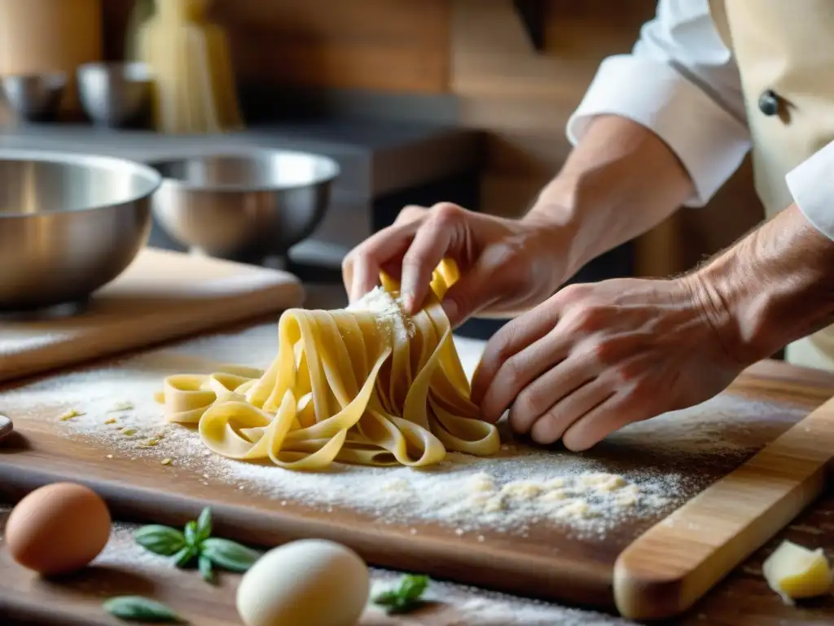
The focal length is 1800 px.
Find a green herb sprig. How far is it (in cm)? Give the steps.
Location: (197, 547)
Opposite edges: (135, 533), (255, 560)
Size in pixels = sqrt((255 - 135)^2 + (560 - 533)^2) = 123 px
Actual size ≈ 6.2 cm
Depth = focal length * actual size / size in pixels = 1800 * 6.2 / 123 = 90.7 cm
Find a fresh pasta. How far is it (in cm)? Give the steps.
Location: (344, 390)
Opposite edges: (167, 416), (464, 373)
Size in pixels = sqrt((464 - 167)^2 + (416 - 373)^2) = 300 px
Actual size ≈ 17.9 cm
Depth = focal length * actual size / size in pixels = 1800 * 17.9 / 300 = 107.4 cm
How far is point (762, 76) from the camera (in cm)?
125.4
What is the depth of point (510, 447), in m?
1.044
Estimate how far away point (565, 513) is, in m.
0.943
